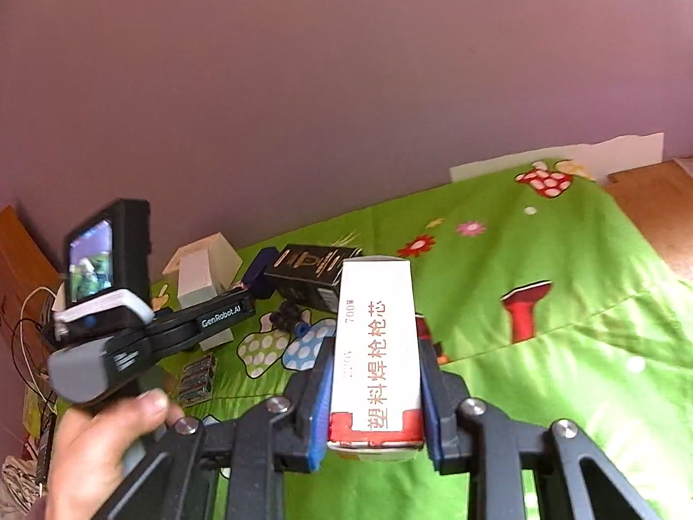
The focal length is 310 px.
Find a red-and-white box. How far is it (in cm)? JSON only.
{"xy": [377, 377], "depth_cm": 9.8}
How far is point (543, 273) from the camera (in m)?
0.194
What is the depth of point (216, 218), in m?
0.364
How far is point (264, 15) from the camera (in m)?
0.209
